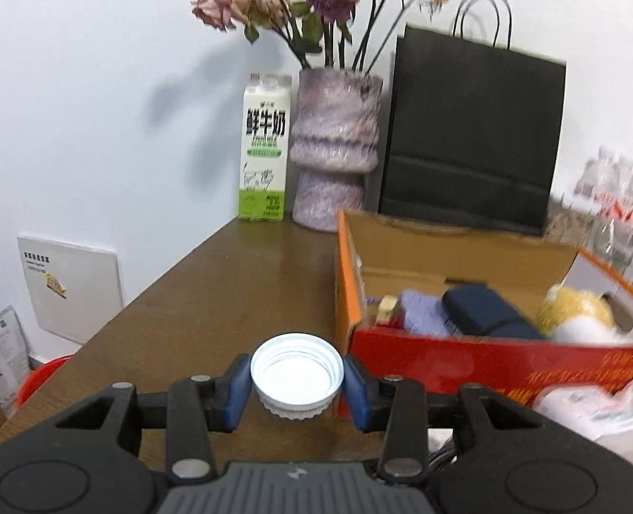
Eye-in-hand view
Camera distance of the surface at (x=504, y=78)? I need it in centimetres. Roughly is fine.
approximately 42 centimetres
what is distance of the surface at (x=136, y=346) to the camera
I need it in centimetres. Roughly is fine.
approximately 25 centimetres
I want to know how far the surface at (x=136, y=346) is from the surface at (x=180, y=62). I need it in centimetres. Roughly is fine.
approximately 58 centimetres
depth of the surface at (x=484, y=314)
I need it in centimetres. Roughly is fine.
approximately 28 centimetres
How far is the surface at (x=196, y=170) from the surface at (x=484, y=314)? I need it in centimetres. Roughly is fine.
approximately 58 centimetres
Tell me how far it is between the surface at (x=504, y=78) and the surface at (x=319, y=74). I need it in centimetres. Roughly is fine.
approximately 27 centimetres
